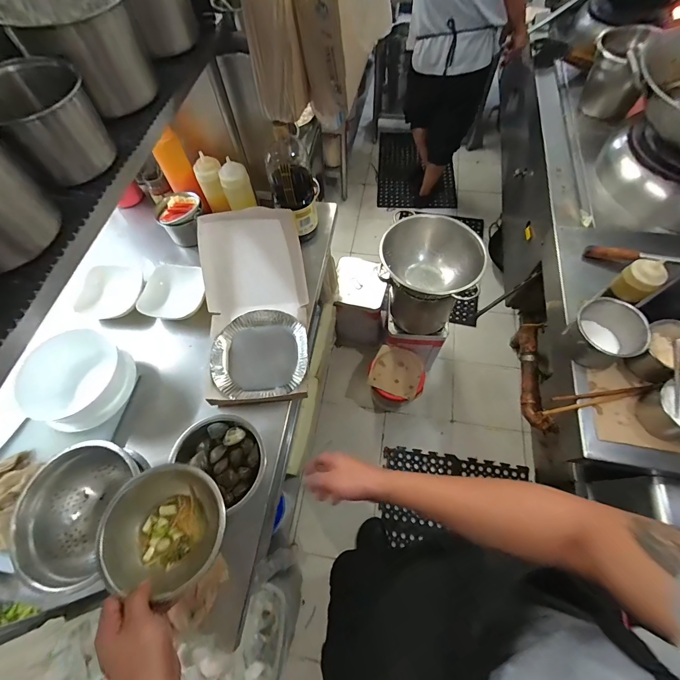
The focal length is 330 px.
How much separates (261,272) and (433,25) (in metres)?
1.232

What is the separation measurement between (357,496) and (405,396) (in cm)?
82.8

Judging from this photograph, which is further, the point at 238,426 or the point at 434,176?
the point at 434,176

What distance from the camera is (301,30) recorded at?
0.548 metres

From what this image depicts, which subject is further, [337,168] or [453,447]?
[337,168]

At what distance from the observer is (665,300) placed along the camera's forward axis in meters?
0.715

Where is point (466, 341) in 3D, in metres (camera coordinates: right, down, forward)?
(0.631, 0.008, 1.653)

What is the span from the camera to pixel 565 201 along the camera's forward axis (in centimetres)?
97.4

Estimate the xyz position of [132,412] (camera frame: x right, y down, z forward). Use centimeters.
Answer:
(-44.2, 15.5, 70.8)

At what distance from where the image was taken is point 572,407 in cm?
73.4

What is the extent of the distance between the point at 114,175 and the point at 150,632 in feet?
1.736

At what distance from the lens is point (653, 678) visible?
198 millimetres

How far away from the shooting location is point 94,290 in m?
0.794

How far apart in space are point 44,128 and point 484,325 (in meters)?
1.623

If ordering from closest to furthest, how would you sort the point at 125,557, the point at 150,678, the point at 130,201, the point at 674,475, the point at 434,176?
the point at 150,678
the point at 125,557
the point at 674,475
the point at 130,201
the point at 434,176

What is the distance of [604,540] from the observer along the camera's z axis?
0.309 meters

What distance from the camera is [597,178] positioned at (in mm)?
1048

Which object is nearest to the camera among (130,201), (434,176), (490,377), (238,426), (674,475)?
(238,426)

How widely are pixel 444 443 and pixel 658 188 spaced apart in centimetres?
110.2

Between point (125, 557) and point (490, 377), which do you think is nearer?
point (125, 557)

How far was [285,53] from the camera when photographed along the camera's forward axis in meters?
0.552

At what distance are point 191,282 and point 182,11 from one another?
528 mm

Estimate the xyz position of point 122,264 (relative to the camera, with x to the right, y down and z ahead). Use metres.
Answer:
(-0.562, -0.196, 0.855)
